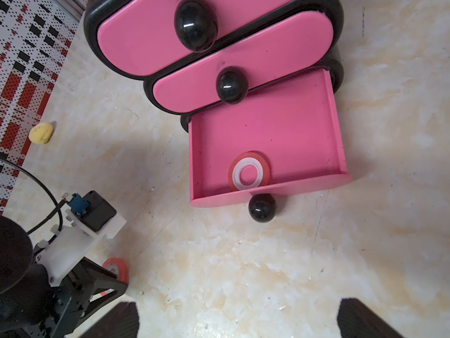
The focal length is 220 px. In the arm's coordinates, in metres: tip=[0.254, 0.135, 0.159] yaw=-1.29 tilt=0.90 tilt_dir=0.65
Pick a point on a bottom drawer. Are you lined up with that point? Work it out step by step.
Bottom drawer: pixel (284, 124)
Spot straight below the gripper: (297, 296)
Error right in the image ≈ 0.003 m
Error up in the image ≈ 0.184 m
Image right, in the arm's axes = (cos(yaw), sin(yaw)) = (cos(-1.29), sin(-1.29)) = (0.277, -0.961)
Image up, in the arm's axes = (-sin(yaw), cos(yaw)) = (0.961, 0.277)
Move = error right × image right + error up × image up = 0.003 × (0.277, -0.961) + 0.184 × (0.961, 0.277) = (0.178, 0.048) m
Goal = tip + move = (0.254, 0.135) + (0.178, 0.048) = (0.432, 0.183) m
Length of the move = √(0.178² + 0.048²) = 0.184 m
Lined up (within 0.02 m)? 0.184 ≥ 0.02, so no
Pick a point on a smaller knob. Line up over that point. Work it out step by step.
Smaller knob: pixel (232, 82)
Spot straight below the gripper: (297, 296)
Error right in the image ≈ -0.023 m
Error up in the image ≈ 0.170 m
Image right, in the arm's axes = (cos(yaw), sin(yaw)) = (cos(-1.29), sin(-1.29)) = (0.277, -0.961)
Image up, in the arm's axes = (-sin(yaw), cos(yaw)) = (0.961, 0.277)
Move = error right × image right + error up × image up = -0.023 × (0.277, -0.961) + 0.170 × (0.961, 0.277) = (0.157, 0.069) m
Goal = tip + move = (0.254, 0.135) + (0.157, 0.069) = (0.411, 0.204) m
Length of the move = √(0.157² + 0.069²) = 0.171 m
Already lined up (within 0.02 m)? 0.171 ≥ 0.02, so no
